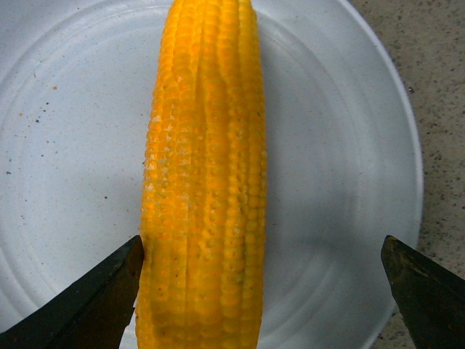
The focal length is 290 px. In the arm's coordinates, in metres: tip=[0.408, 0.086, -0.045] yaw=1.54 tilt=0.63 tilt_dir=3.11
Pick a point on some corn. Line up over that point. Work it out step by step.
Corn: at (208, 182)
Where the gripper would land: (255, 242)
Gap right in the image ≈ -0.017 m
Gap up in the image ≈ 0.020 m
Image right, in the arm's axes = (cos(yaw), sin(yaw)) = (cos(1.54), sin(1.54)) = (0.031, 1.000)
Image up, in the arm's axes = (-sin(yaw), cos(yaw)) = (-1.000, 0.031)
Move = gap right × image right + gap up × image up = -0.017 × (0.031, 1.000) + 0.020 × (-1.000, 0.031) = (-0.021, -0.016) m
Goal = tip + move = (0.408, 0.086) + (-0.021, -0.016) = (0.387, 0.070) m
Length of the move = √((-0.021)² + (-0.016)²) = 0.026 m
Lined up before moving (within 0.02 m)? 0.026 ≥ 0.02, so no
